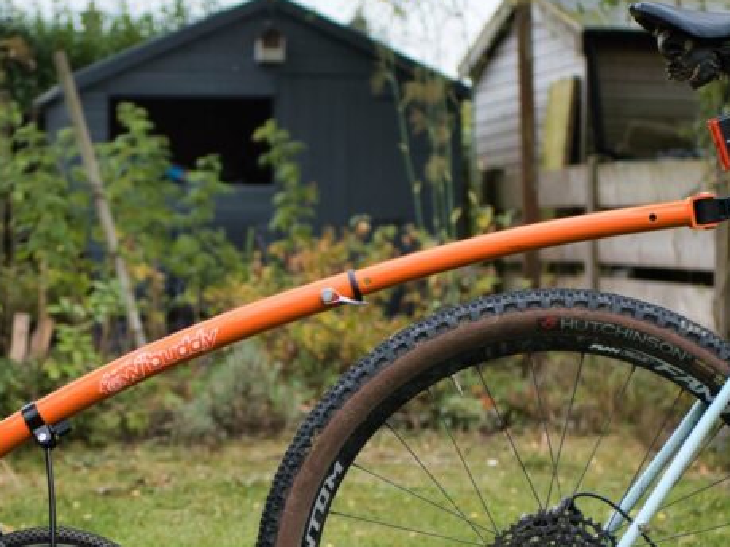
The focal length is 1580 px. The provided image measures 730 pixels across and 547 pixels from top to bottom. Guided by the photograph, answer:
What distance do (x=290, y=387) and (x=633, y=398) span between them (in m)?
1.64

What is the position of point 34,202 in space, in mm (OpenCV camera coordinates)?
(-1789, -387, 8500)

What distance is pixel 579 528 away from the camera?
2.49m

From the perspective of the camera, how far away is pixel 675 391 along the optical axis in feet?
23.2

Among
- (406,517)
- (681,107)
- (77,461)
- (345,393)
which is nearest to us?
(345,393)

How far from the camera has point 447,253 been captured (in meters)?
2.52

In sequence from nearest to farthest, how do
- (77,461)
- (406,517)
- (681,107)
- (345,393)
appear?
(345,393), (406,517), (77,461), (681,107)

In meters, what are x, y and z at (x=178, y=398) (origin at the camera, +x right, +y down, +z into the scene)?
(-0.91, 0.61, 7.66)

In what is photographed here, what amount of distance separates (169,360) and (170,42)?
9.64 metres

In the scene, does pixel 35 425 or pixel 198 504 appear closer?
pixel 35 425

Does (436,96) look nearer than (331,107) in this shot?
Yes

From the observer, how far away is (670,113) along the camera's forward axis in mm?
10919

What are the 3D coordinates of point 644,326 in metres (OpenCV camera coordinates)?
(0.44, 0.09, 2.54)

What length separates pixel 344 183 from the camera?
39.7 ft

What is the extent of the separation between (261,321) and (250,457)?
454 centimetres

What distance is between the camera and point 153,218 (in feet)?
29.6

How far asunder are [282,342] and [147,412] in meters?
1.12

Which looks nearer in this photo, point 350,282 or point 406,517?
point 350,282

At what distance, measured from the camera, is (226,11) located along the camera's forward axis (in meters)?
12.0

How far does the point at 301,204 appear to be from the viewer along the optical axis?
32.9ft

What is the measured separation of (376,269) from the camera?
2.57 metres

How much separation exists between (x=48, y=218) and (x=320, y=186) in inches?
152

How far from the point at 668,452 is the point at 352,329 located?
19.1 feet
